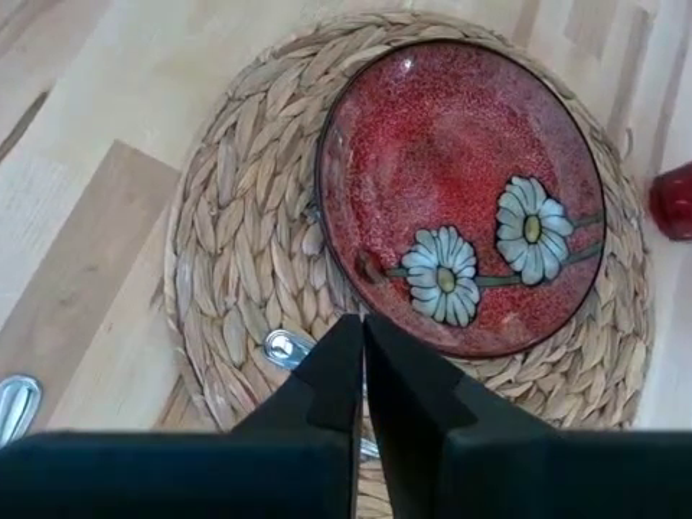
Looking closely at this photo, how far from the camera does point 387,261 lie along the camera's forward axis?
292 millimetres

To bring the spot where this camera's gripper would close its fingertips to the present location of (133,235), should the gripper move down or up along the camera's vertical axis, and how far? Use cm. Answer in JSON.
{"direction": "up", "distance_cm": 3.2}

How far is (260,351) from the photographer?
27.1 centimetres

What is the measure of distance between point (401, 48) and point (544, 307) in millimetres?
194

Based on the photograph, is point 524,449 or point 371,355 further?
point 371,355

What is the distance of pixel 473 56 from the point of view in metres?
0.326

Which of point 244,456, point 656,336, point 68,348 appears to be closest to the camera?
point 244,456

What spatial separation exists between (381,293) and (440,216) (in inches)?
2.72

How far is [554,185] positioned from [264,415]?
328 mm

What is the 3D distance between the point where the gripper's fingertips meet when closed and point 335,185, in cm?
18.5

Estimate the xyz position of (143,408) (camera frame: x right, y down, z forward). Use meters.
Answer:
(-0.112, 0.083, 0.253)

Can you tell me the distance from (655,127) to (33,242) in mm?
483

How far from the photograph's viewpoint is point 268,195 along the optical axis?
28.8 centimetres

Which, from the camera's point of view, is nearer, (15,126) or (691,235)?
(15,126)

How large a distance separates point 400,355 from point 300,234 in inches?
8.47

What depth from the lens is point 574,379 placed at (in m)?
0.341

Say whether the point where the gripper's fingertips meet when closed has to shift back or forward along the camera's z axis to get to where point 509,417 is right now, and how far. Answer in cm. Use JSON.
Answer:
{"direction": "back", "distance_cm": 4.6}

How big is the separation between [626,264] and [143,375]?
36.2 centimetres

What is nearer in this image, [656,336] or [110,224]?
[110,224]

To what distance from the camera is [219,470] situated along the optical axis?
33 millimetres

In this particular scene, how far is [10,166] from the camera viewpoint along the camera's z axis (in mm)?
247

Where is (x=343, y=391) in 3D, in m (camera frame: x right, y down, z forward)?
(0.000, 0.019, 0.069)

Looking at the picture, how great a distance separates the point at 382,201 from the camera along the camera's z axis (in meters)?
0.299

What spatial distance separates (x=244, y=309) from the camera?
271 millimetres

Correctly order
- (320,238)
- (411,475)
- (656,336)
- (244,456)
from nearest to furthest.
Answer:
(244,456) < (411,475) < (320,238) < (656,336)

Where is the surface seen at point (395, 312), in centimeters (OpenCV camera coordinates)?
(2.9, 3.1, 27.7)

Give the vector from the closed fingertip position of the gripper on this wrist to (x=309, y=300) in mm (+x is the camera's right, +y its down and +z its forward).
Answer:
(-28, 6, 177)
